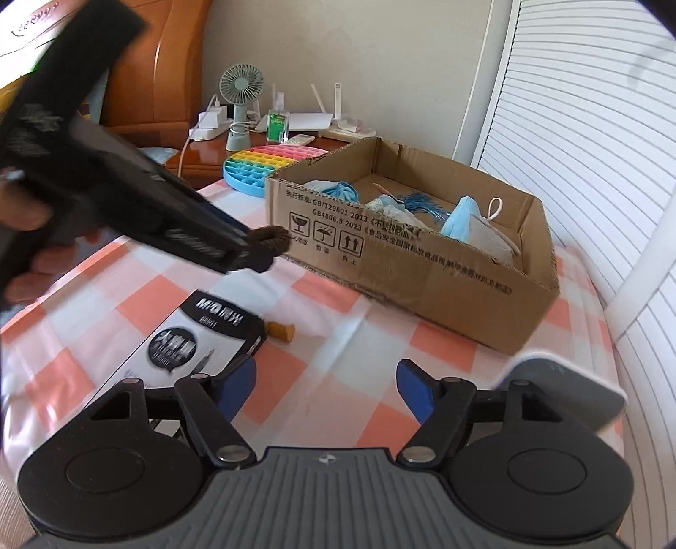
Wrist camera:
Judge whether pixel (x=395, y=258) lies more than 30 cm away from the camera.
no

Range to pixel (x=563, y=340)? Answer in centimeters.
It's about 25.3 cm away.

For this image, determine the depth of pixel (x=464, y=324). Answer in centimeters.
About 23.8 cm from the camera.

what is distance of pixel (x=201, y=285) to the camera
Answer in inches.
I'd say 10.4 in.

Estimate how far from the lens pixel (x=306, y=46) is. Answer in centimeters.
72.9 cm, roughly.

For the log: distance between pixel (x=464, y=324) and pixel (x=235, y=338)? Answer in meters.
0.176 m

